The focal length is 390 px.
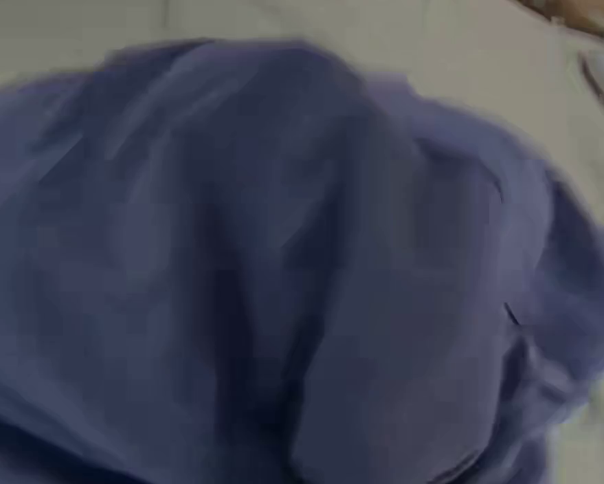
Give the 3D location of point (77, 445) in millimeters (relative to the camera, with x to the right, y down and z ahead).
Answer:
(-71, 56, 97)

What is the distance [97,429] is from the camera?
96 mm

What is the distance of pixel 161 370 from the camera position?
10.5cm

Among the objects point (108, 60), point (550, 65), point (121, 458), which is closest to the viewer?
point (121, 458)

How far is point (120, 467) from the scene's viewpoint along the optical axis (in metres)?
0.09

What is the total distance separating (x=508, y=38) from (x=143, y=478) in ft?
1.17

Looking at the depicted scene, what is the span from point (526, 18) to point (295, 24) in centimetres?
24.7

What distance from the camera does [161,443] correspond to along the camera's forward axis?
9.6 cm

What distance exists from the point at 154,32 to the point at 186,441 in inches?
8.90

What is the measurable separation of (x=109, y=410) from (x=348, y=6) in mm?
271

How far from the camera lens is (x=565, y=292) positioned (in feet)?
0.41

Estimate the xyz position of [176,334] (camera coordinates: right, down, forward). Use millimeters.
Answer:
(-37, 26, 110)

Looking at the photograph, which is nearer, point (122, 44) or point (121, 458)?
point (121, 458)

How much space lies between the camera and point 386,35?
0.745 ft

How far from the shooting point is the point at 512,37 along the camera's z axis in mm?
268

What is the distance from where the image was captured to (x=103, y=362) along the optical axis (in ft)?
0.35

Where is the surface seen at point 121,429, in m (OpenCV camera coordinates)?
(-0.054, 0.050, 0.097)

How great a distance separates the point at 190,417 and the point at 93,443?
0.106 feet

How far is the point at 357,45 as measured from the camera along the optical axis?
8.44 inches

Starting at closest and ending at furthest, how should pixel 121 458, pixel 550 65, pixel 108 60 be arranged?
pixel 121 458, pixel 108 60, pixel 550 65

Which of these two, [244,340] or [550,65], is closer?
[244,340]

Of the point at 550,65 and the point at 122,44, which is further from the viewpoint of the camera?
the point at 550,65

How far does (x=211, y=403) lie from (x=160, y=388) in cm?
1.6
